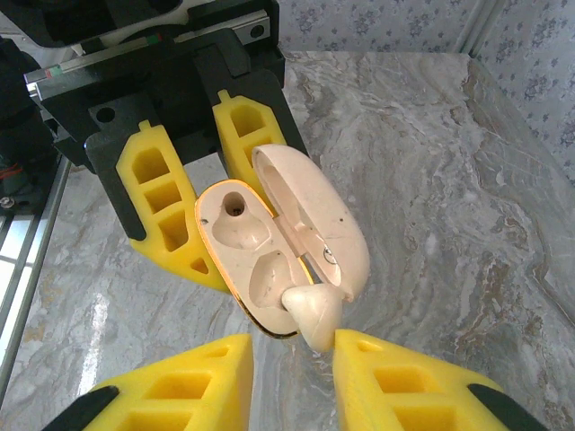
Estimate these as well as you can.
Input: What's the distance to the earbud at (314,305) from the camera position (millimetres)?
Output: 93 millimetres.
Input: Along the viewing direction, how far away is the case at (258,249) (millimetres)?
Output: 110 millimetres.
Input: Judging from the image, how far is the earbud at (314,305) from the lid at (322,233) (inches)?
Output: 0.8 inches.
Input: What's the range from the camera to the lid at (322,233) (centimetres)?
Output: 9.9 centimetres.
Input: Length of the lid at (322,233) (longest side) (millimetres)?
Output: 53 millimetres.
